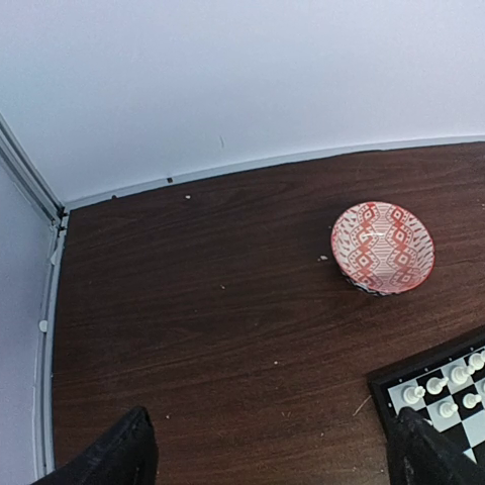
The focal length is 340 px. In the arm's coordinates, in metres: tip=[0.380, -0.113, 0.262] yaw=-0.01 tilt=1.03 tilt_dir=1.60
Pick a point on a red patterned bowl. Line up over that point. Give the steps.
Red patterned bowl: at (382, 247)
Spot straight below the gripper: (284, 450)
Offset right in the image: about 0.123 m
Offset up in the image: about 0.229 m
Image right, in the arm's axes = (cos(yaw), sin(yaw)) = (cos(-0.01), sin(-0.01)) = (1.000, -0.010)
Image up, in the arm's axes = (-sin(yaw), cos(yaw)) = (0.010, 1.000)
Move = offset right * image right + offset up * image up = 0.123 * (1.000, -0.010) + 0.229 * (0.010, 1.000) = (0.125, 0.228) m
Goal = tip + move = (0.380, -0.113) + (0.125, 0.228) = (0.505, 0.115) m
Length of the move = sqrt(0.125^2 + 0.228^2) = 0.260 m
Lined up before the move (within 0.02 m)? 0.260 >= 0.02, so no
